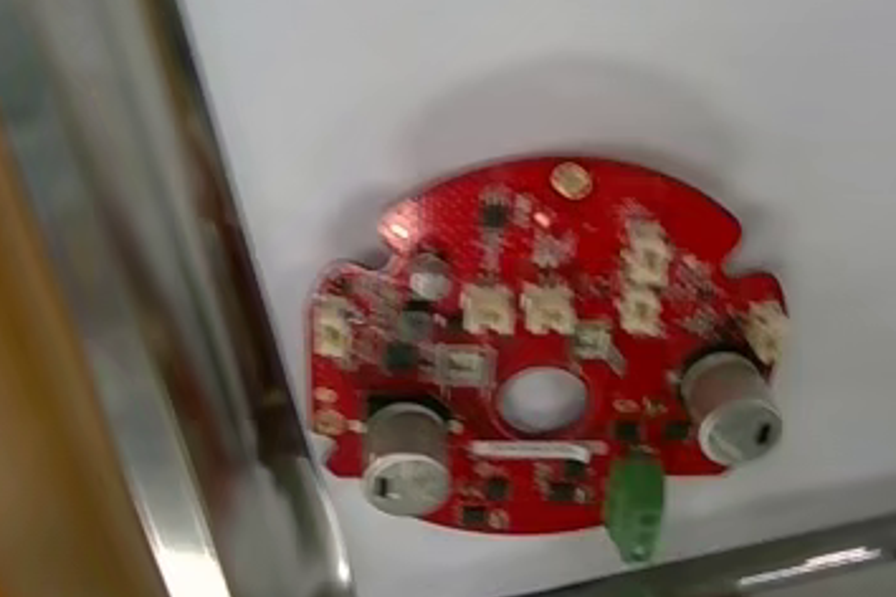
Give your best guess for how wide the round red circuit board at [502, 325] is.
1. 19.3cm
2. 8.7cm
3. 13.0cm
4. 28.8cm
2. 8.7cm
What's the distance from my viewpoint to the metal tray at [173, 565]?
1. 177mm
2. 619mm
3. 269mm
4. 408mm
1. 177mm
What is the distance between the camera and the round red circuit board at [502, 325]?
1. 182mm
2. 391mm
1. 182mm
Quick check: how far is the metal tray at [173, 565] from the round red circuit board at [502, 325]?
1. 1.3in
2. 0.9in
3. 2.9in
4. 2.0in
3. 2.9in
